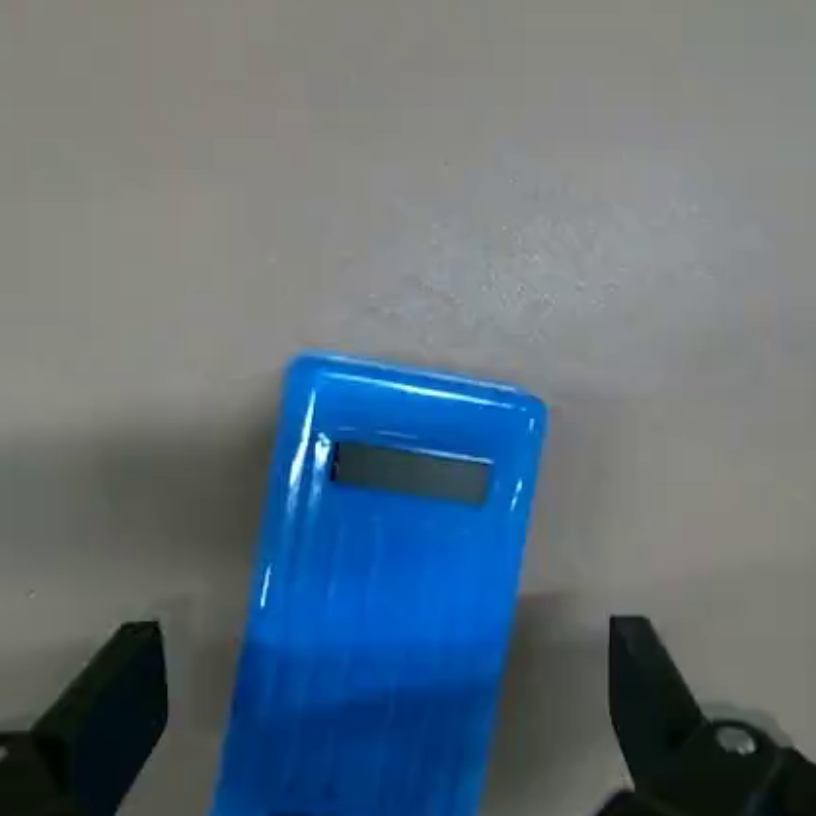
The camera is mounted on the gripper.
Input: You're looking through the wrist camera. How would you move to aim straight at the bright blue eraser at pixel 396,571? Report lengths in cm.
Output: Right 0.2cm, then up 1.7cm.
